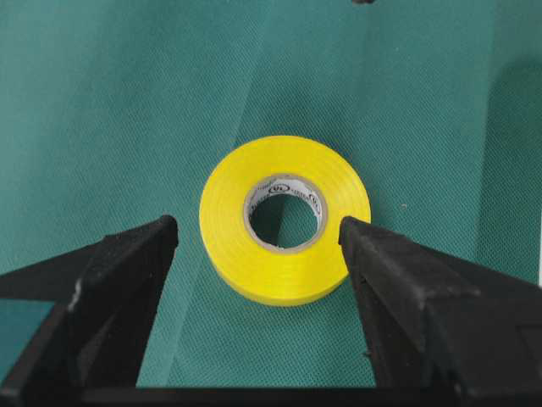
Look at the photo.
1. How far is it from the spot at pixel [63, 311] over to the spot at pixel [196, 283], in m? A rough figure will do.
0.16
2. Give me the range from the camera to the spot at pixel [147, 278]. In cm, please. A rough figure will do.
13
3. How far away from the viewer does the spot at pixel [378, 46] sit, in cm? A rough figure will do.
29
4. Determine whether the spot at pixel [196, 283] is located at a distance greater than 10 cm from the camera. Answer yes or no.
Yes.
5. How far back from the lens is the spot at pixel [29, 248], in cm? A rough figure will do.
25
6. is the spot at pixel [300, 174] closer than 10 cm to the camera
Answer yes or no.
No.
